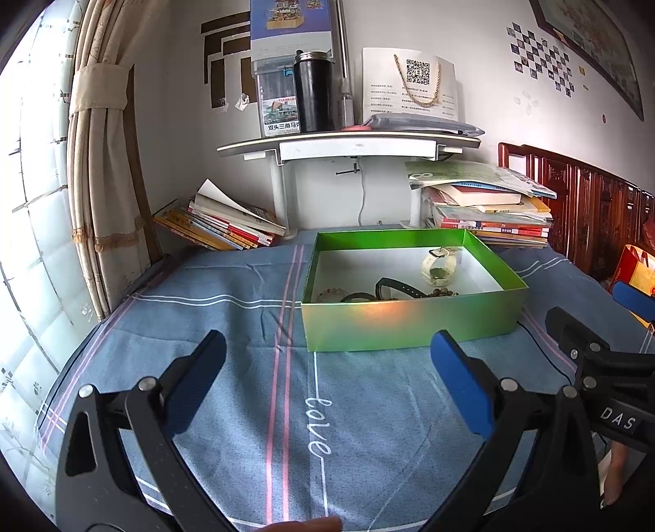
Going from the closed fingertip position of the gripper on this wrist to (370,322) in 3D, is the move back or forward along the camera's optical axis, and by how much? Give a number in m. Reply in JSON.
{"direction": "forward", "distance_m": 0.127}

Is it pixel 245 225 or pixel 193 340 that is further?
pixel 245 225

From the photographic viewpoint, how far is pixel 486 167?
1.568 ft

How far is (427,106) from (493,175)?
0.695 feet

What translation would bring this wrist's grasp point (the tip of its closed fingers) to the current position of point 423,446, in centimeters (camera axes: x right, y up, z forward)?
(8.5, -12.9, 3.4)

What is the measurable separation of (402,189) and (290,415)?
619mm

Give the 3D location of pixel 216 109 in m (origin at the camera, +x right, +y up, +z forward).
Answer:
(-0.298, 0.405, 0.543)

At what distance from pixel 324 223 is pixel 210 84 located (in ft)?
1.729

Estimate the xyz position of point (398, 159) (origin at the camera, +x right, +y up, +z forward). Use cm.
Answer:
(19.2, 27.0, 62.0)

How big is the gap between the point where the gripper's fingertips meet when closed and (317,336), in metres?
0.151

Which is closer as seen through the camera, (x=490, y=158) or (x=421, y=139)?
(x=421, y=139)

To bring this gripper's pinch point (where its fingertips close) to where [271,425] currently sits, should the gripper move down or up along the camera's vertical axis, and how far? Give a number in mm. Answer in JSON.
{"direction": "down", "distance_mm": 122}

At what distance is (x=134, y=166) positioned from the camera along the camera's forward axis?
399mm

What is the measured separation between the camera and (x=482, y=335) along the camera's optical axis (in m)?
0.265

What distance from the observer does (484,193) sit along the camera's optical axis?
1.353ft

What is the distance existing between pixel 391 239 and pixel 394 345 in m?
0.206

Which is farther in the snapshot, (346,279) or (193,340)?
(346,279)

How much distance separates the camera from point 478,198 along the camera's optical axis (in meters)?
0.419

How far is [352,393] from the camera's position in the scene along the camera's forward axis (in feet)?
0.755

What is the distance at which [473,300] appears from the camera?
0.240 metres

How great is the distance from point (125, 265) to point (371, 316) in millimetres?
484

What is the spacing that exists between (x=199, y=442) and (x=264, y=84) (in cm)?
57.7

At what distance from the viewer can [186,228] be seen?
1.738 ft

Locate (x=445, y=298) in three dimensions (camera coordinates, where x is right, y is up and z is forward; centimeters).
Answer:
(12.3, -4.0, 24.0)

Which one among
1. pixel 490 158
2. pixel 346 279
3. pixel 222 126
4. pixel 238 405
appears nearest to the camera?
pixel 238 405

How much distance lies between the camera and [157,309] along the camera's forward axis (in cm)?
37.1

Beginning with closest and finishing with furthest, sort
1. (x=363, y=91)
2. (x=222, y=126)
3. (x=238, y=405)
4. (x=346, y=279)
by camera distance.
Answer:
(x=238, y=405)
(x=346, y=279)
(x=363, y=91)
(x=222, y=126)
